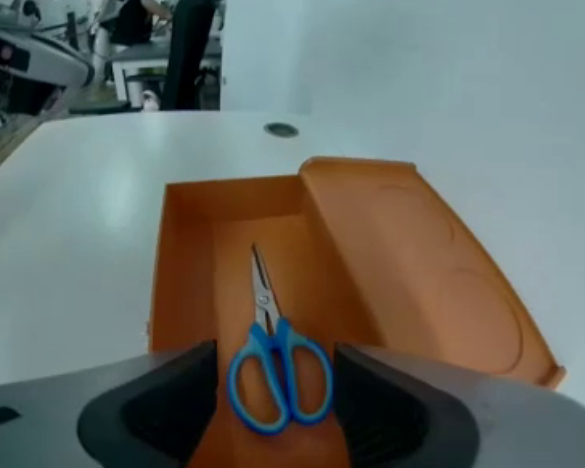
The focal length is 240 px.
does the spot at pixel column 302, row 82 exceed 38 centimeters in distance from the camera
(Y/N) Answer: Y.
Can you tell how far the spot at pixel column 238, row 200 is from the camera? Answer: Roughly 25.3 centimeters.
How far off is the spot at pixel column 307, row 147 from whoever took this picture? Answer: Roughly 45.0 centimeters.
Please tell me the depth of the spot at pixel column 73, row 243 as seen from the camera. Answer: Roughly 22.0 centimeters.
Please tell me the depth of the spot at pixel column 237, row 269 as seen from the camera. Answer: Roughly 23.4 centimeters.
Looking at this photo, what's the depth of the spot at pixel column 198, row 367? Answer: Roughly 8.6 centimeters.
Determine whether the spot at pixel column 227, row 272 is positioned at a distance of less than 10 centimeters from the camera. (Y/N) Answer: N.
